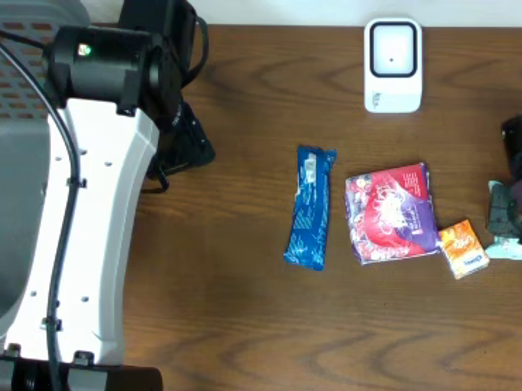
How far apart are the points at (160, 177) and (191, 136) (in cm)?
5.1
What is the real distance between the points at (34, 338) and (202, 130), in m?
0.315
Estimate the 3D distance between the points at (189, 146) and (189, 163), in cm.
1.7
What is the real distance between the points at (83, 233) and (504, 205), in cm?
56.1
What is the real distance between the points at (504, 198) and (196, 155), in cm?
40.7
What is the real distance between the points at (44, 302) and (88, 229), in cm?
5.5
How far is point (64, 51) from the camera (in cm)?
45.1
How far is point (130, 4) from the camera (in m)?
0.524
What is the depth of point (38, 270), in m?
0.428
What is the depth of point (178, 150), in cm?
63.7
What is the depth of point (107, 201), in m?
0.437
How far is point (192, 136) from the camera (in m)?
0.644
